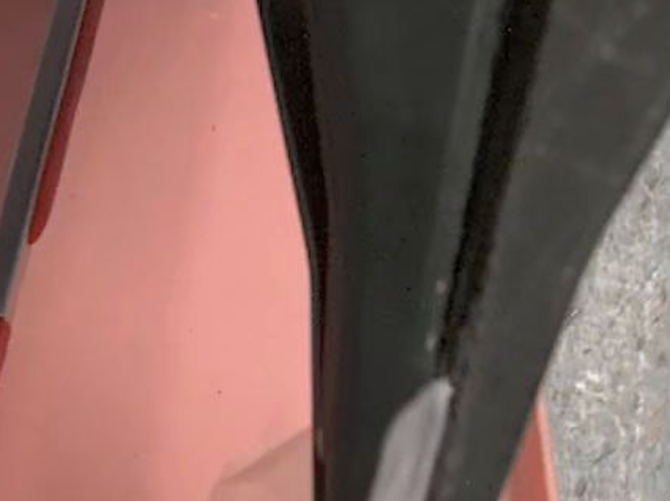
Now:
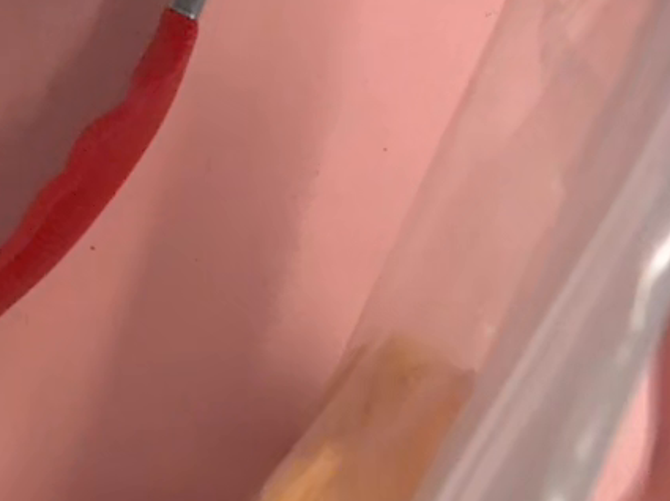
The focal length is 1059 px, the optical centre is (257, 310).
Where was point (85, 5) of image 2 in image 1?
out of view
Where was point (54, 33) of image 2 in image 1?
out of view
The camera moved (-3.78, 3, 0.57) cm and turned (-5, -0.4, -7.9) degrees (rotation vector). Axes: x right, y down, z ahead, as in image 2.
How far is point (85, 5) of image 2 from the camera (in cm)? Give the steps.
In image 1: out of view, so can't triangulate
Estimated depth ~ 23.8 cm
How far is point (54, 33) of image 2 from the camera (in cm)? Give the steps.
In image 1: out of view, so can't triangulate
Estimated depth ~ 23.6 cm
